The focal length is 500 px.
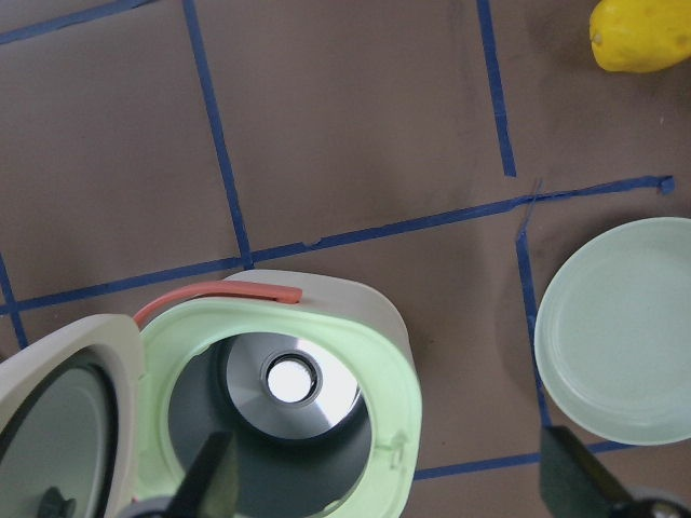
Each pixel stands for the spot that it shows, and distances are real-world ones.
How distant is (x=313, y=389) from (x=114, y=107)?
0.302 m

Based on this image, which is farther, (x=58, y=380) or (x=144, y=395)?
(x=144, y=395)

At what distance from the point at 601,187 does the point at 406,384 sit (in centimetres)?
26.1

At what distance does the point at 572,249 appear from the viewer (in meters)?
0.432

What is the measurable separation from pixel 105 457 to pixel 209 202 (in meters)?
0.228

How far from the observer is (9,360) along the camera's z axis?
215mm

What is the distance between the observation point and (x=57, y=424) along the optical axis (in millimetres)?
255

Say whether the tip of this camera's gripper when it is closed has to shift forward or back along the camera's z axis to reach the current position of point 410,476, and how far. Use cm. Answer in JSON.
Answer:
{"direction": "forward", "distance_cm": 13.0}

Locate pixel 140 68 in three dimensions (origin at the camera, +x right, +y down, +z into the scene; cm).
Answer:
(-18.4, -16.3, 43.4)

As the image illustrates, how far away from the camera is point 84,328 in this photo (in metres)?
0.244

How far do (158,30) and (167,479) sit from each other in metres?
0.359

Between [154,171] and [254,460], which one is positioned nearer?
[254,460]

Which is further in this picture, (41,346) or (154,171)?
(154,171)

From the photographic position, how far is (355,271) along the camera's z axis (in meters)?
0.450

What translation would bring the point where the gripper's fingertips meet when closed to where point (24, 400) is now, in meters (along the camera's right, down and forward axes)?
(-0.145, -0.001, 0.043)

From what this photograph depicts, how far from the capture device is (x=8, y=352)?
48.9 centimetres

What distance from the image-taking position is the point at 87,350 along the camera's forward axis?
253mm

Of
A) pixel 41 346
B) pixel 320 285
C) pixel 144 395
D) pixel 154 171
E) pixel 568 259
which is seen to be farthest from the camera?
pixel 154 171

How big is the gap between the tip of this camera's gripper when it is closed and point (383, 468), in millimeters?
145

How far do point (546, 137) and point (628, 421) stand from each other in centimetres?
26.0

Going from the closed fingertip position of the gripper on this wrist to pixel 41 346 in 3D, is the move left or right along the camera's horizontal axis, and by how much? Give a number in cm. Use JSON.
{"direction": "left", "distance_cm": 15.2}

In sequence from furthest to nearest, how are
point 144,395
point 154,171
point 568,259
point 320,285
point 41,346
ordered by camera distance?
point 154,171
point 568,259
point 320,285
point 144,395
point 41,346

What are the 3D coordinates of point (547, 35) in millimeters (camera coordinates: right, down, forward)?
(160, -180, 406)

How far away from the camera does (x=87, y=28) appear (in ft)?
1.417

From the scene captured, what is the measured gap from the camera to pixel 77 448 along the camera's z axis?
275mm

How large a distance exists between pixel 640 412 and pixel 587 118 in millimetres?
262

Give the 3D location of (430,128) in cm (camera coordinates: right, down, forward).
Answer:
(6.7, -10.8, 42.5)
